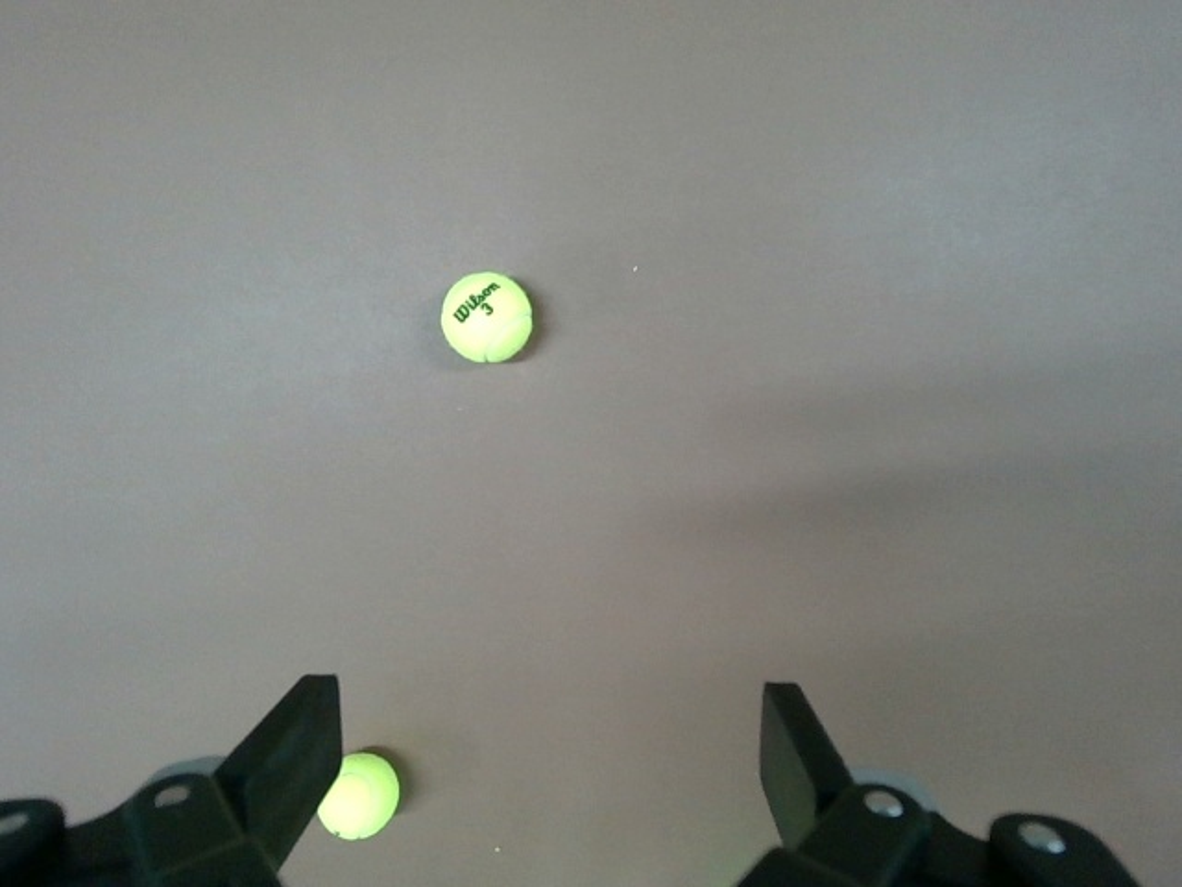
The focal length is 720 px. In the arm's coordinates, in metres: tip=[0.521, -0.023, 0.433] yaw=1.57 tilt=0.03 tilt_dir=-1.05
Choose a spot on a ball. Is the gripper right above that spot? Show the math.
Ball: at (486, 318)
Spot straight below the gripper: (597, 473)
Gap right in the image ≈ -0.076 m
Gap up in the image ≈ 0.124 m
Image right, in the arm's axes = (cos(yaw), sin(yaw)) = (cos(1.57), sin(1.57)) = (0.001, 1.000)
Image up, in the arm's axes = (-sin(yaw), cos(yaw)) = (-1.000, 0.001)
Move = gap right × image right + gap up × image up = -0.076 × (0.001, 1.000) + 0.124 × (-1.000, 0.001) = (-0.124, -0.076) m
Target = tip + move = (0.521, -0.023) + (-0.124, -0.076) = (0.397, -0.099) m
Distance to move = √((-0.124)² + (-0.076)²) = 0.145 m
Lined up (within 0.02 m)? 0.145 ≥ 0.02, so no
